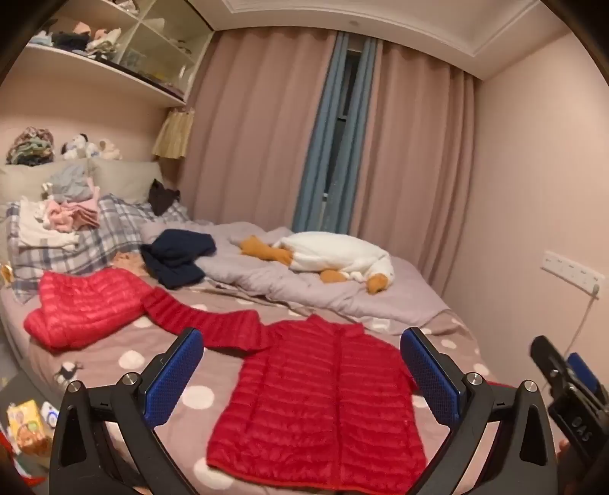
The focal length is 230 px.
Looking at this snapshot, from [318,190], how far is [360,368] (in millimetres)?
1334

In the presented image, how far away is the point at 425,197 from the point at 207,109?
1894 mm

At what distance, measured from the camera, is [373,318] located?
2.806 feet

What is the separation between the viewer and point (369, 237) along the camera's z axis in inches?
65.87

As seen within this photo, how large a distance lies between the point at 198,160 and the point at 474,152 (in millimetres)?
2293

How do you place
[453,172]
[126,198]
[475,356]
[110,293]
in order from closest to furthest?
[110,293] < [475,356] < [126,198] < [453,172]

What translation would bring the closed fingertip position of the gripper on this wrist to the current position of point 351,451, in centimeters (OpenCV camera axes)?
(7.8, 27.9, 16.0)

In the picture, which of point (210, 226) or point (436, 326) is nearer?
point (436, 326)

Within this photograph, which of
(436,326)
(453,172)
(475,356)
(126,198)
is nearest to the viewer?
(475,356)

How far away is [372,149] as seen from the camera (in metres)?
1.528

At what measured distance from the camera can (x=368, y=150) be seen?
149.7cm

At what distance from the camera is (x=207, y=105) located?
1.524 m

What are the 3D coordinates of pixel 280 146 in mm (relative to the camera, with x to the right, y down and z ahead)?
(-174, -859, 1595)

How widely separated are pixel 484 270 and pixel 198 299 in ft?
5.417

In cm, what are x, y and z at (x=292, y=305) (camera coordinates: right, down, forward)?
(-4.3, 15.9, 84.9)

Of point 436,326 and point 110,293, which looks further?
point 436,326

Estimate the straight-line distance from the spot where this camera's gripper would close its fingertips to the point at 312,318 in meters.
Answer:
0.639

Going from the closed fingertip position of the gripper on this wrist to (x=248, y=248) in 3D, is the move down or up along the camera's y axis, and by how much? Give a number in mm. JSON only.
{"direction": "up", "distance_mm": 103}

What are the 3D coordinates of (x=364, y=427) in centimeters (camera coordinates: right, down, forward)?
(11.9, 32.5, 36.8)

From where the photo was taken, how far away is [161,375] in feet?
0.236

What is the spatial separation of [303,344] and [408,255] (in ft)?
4.424

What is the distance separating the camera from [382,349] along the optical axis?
0.657m

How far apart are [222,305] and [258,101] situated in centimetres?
158.0

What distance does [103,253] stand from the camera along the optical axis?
2.417 ft

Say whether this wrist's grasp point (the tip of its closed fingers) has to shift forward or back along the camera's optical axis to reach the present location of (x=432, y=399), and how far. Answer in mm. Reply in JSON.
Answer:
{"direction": "back", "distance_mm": 55}

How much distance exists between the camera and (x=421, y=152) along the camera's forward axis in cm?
147.5

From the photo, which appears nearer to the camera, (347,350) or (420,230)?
(347,350)
